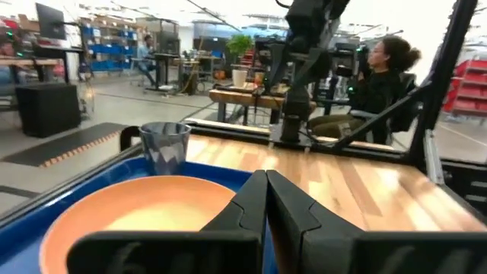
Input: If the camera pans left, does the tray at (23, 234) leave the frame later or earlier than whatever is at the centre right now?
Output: Later
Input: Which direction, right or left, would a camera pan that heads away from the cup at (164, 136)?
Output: Right
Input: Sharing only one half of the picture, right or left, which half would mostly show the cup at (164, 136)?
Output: Left
